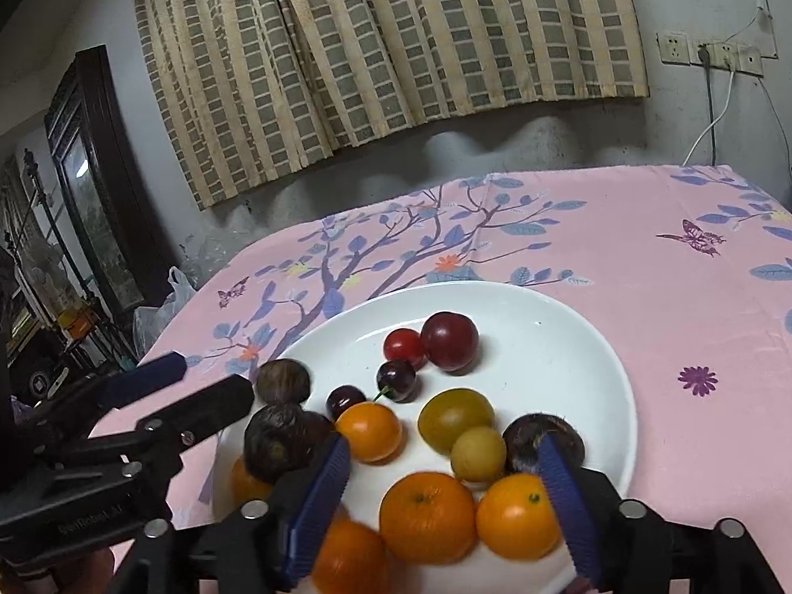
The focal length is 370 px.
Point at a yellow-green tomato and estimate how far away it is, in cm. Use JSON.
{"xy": [456, 419], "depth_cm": 17.8}
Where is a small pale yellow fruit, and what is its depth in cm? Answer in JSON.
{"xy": [478, 454], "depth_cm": 15.5}
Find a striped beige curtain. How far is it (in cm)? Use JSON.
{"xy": [385, 43], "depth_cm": 63.7}
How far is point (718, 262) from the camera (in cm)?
25.8
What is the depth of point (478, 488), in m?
0.17
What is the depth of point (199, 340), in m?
0.41
